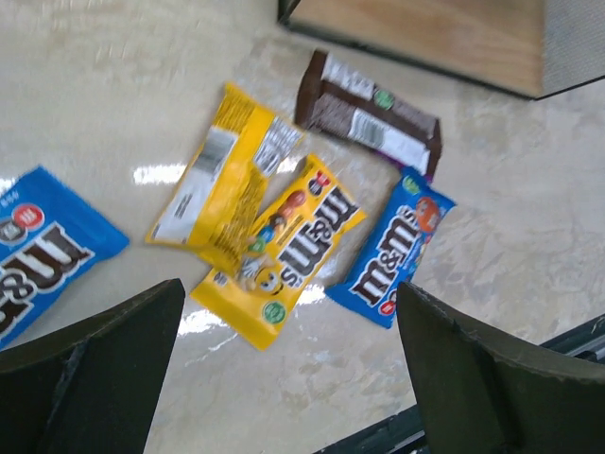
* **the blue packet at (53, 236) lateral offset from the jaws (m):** 0.132 to the left
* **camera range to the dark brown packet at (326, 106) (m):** 0.274
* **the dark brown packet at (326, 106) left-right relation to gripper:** right
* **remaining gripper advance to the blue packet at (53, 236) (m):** 0.051
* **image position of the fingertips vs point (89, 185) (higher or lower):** lower
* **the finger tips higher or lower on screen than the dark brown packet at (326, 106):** lower
